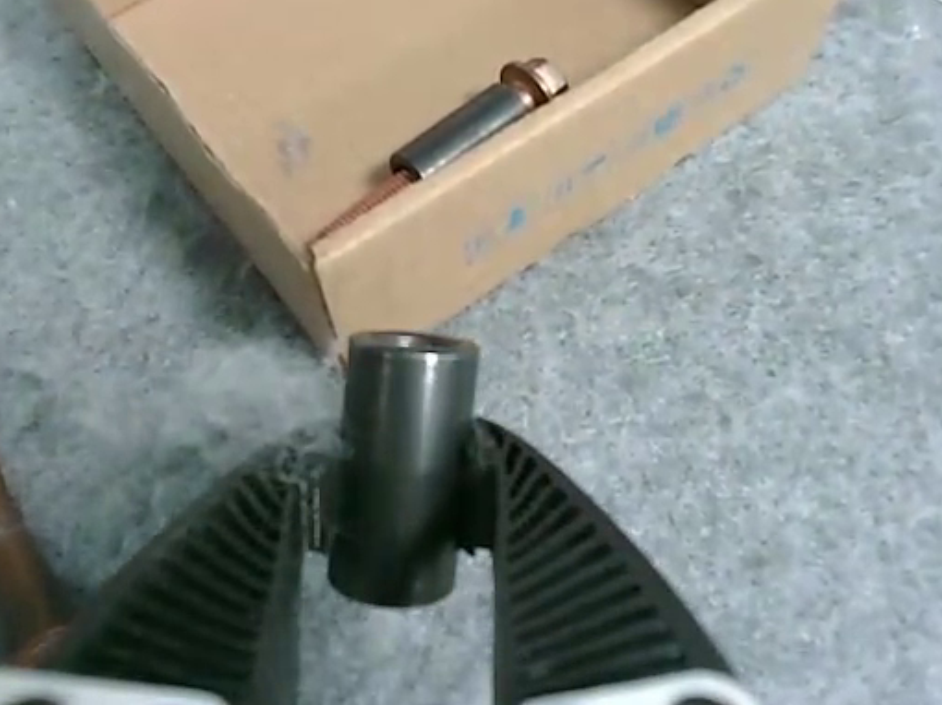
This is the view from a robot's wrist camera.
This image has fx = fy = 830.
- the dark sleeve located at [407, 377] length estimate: 39mm
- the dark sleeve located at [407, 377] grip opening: 17mm
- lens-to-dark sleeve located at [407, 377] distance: 119mm
